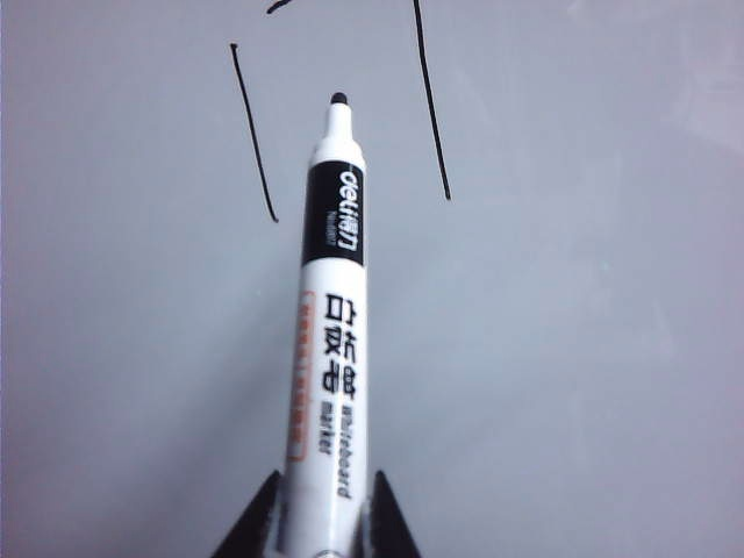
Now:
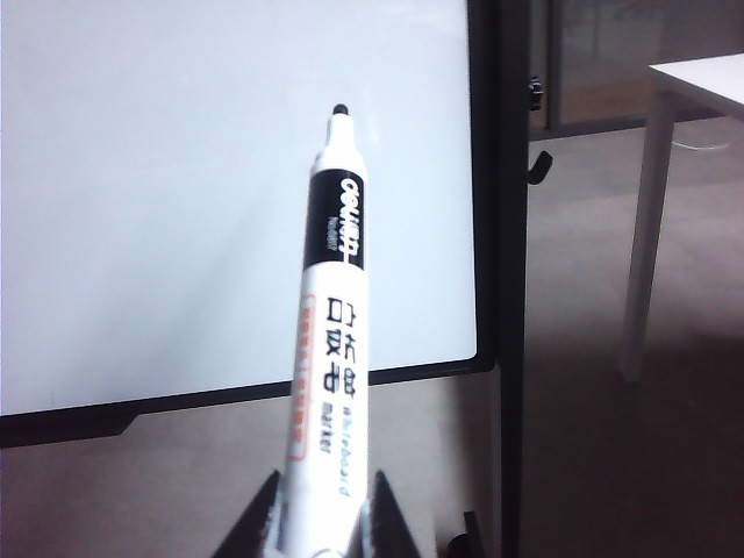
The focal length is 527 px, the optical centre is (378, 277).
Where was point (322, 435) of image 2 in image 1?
moved
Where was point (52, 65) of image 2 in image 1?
[464, 492]
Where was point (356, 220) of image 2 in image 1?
moved
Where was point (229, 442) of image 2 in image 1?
out of view
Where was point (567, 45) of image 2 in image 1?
out of view
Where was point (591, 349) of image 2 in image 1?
out of view
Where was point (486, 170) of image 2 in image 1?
out of view
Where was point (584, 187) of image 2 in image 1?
out of view
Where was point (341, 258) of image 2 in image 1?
moved
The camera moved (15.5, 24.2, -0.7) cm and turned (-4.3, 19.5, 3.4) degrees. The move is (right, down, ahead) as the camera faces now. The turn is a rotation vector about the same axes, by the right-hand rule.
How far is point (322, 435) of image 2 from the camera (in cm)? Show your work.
Same point in image 1: it moved, so can't triangulate
Depth by eye: about 9.1 cm
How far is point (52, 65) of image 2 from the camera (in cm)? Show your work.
Same point in image 1: (464, 492)
Lens distortion: small
With the camera's turn undone = (464, 492) rotated by (4.3, -19.5, -3.4) degrees = (294, 447)
Disparity in y = 447 - 65 = 382 px
Pixels from centre = 447 - 277 = 170 px
Depth = (focal length * move down - pixels from centre * move ahead) / disparity = (527 * 24.2 - 170 * (-0.7)) / 382 = (12753.4 - (-119)) / 382 = 12872.4 / 382 = 33.7 cm
